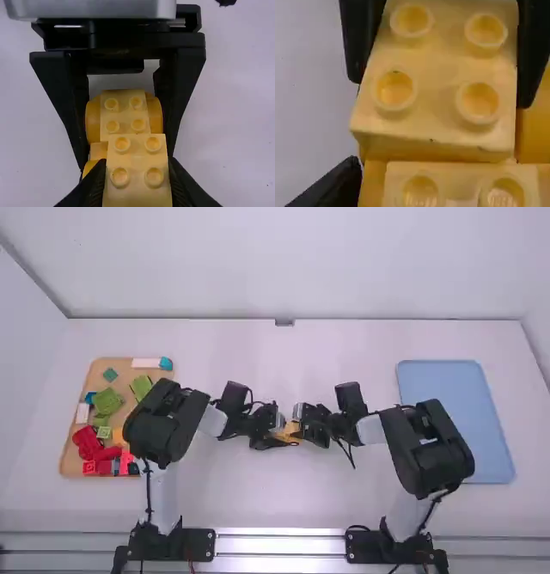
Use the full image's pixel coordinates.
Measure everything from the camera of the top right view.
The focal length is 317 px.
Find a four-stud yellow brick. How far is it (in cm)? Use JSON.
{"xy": [438, 72], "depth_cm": 6.7}
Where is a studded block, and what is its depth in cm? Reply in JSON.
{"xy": [463, 206], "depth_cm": 5.9}
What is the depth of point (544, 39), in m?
0.068
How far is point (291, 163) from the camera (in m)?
0.103
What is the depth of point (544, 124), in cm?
7.8
